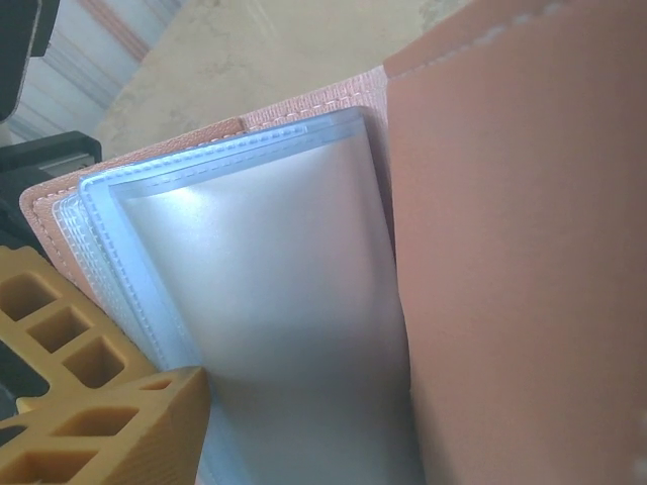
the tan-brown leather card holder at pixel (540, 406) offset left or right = Right 2.8 cm.
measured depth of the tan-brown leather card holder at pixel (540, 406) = 5.1 cm.
